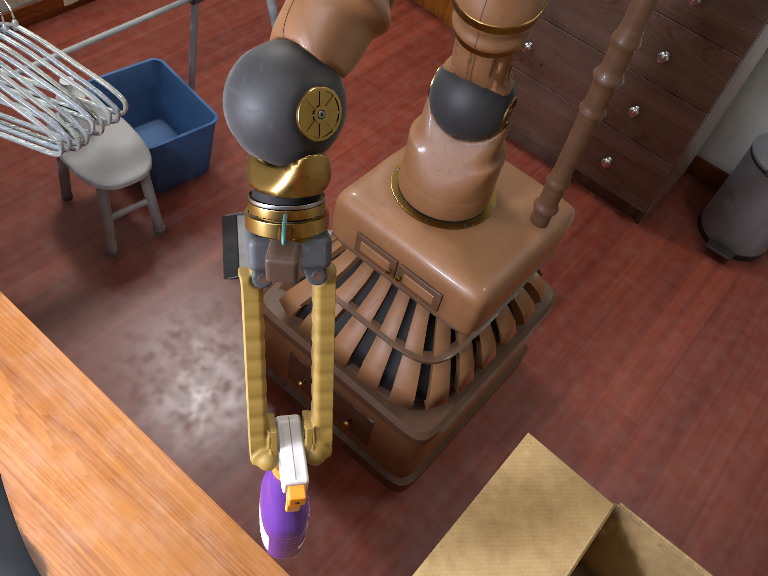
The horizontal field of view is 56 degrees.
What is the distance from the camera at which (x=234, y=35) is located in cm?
277.7

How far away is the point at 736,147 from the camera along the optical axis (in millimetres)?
2540

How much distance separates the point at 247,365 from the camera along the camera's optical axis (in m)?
0.641

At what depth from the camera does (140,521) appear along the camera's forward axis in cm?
89.8

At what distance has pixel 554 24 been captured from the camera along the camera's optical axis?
89.03 inches

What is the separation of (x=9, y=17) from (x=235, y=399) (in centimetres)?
167.5

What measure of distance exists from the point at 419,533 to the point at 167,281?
974 millimetres

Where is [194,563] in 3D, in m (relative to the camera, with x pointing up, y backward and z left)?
(-0.332, -0.879, 0.228)

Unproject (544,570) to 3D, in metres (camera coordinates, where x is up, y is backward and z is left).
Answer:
(-0.409, -1.056, -0.232)

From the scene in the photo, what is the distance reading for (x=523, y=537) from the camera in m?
1.077

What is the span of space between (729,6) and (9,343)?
1.858 meters

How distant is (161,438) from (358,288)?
2.171 ft

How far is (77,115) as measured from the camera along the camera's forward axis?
1.270m

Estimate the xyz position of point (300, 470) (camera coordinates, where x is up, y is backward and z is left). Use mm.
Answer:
(-168, -672, 77)

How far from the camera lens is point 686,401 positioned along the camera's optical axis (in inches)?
82.18

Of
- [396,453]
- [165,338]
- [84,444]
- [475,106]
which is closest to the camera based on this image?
[84,444]

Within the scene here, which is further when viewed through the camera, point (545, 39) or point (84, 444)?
point (545, 39)

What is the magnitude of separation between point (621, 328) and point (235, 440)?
1.189 meters

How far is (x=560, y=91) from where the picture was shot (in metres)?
2.375

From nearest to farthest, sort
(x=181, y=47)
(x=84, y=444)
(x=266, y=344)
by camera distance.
(x=84, y=444)
(x=266, y=344)
(x=181, y=47)

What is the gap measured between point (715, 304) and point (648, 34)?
0.871 m

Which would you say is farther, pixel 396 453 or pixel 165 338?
pixel 165 338
